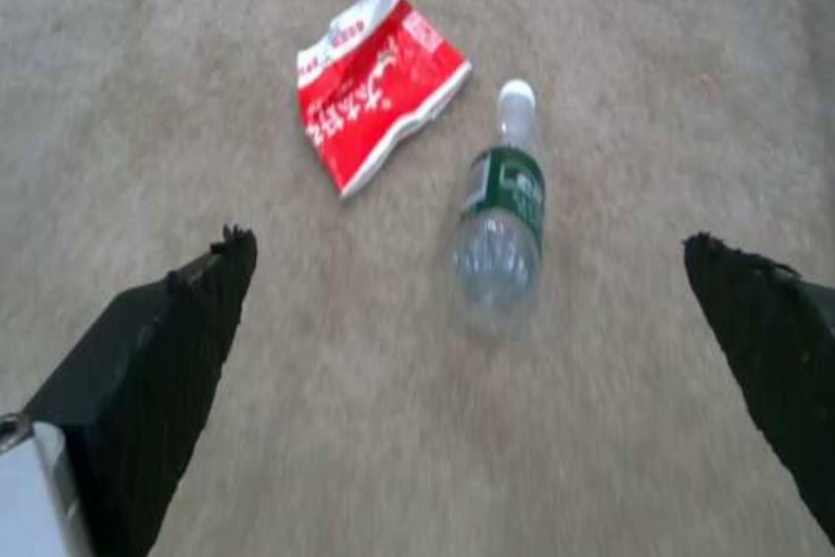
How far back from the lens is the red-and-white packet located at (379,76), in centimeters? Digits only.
44.5
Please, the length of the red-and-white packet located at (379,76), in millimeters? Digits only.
149
